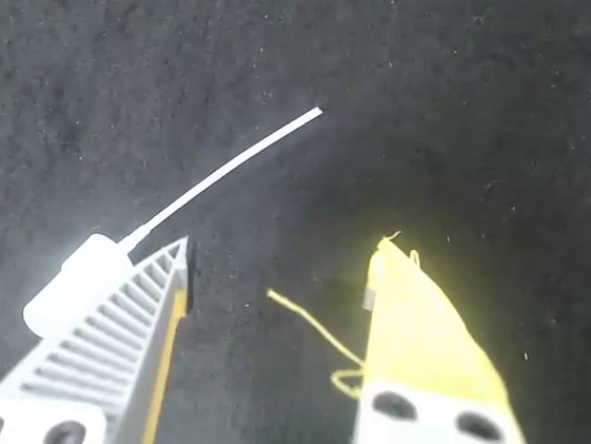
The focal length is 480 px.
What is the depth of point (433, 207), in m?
0.195
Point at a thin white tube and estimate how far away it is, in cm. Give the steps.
Location: (140, 233)
Edge pixels: (122, 247), (315, 108)
Size in pixels = sqrt((315 - 122)^2 + (247 - 108)^2) = 238 px
True size: about 9.8 cm
Depth = focal length * true size / size in pixels = 480 * 9.8 / 238 = 19.8 cm
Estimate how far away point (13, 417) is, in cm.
7.0
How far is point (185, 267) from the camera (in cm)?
11.8
